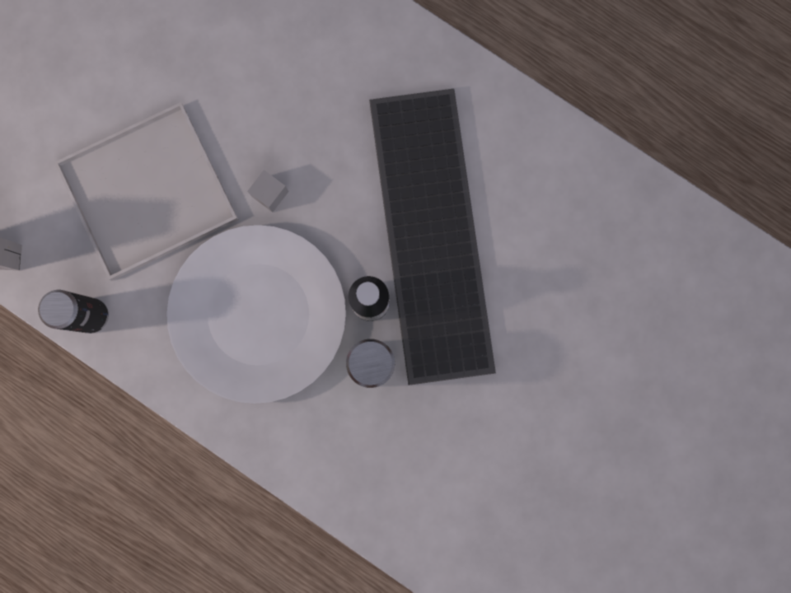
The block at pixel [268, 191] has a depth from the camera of 4 ft.
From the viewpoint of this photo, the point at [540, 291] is 4 ft away.
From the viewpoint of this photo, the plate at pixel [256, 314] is 4 ft away.
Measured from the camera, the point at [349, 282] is 4 ft away.
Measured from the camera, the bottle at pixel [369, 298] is 4 ft away.
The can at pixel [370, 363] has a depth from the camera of 4 ft.
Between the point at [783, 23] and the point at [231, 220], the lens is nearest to the point at [231, 220].
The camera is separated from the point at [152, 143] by 4 ft.
